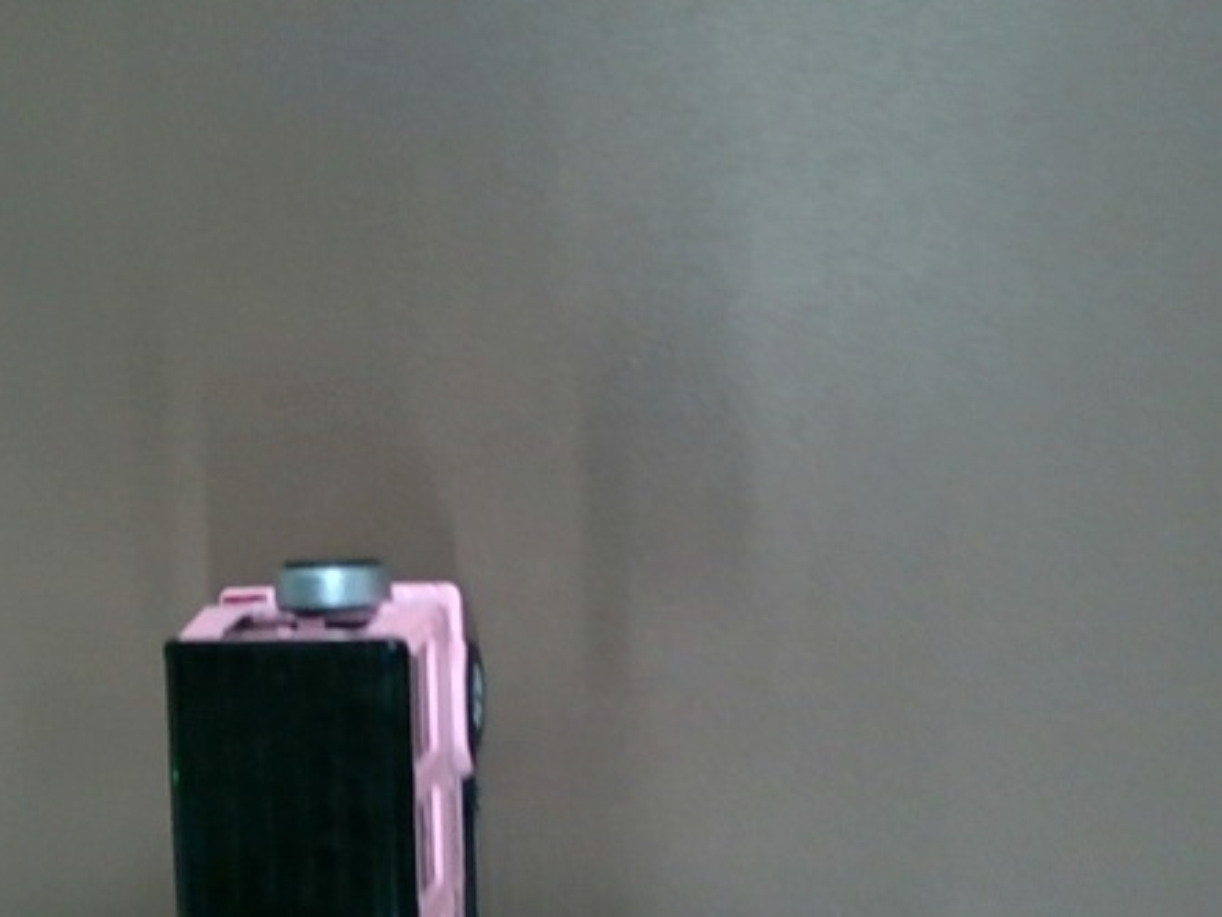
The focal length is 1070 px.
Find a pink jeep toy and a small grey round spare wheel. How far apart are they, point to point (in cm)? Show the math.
Pink jeep toy: at (326, 896), depth: about 16.7 cm
Small grey round spare wheel: at (326, 585), depth: about 18.3 cm
Offset in the image plane: about 4.9 cm
Depth offset = 18.3 - 16.7 = 1.6 cm
Straight-line distance = sqrt(offset in the image plane^2 + depth offset^2) = sqrt(4.9^2 + 1.6^2) = 5.2 cm
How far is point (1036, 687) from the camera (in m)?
0.210
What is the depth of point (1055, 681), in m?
0.209
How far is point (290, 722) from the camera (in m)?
0.167
